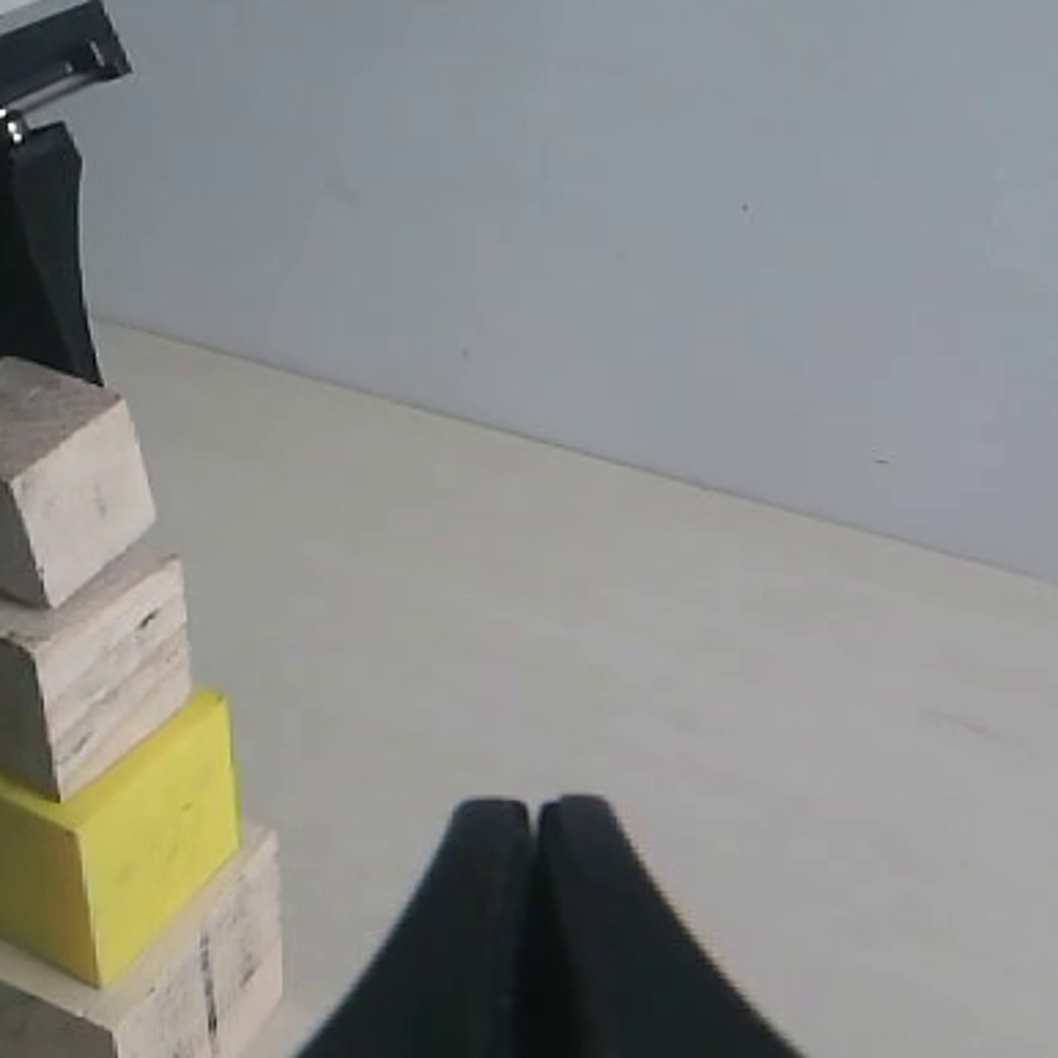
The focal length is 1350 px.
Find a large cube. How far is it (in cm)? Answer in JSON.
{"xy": [42, 692], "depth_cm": 32.0}
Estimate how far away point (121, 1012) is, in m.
0.36
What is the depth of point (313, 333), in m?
0.83
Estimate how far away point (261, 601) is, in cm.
64.7
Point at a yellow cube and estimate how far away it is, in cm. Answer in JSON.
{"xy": [78, 878], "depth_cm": 34.6}
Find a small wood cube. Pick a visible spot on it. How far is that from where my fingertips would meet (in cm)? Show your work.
Where the fingertips would meet: at (534, 898), depth: about 12.0 cm
Small wood cube: at (42, 445), depth: about 31.6 cm
Ahead = object depth - fingertip depth = 31.6 - 12.0 = 19.6 cm
Right of the fingertips: about -11.2 cm
Down from the fingertips: about -5.1 cm
Distance = sqrt(ahead^2 + right^2 + down^2) = sqrt(19.6^2 + (-11.2)^2 + (-5.1)^2) = 23.1 cm
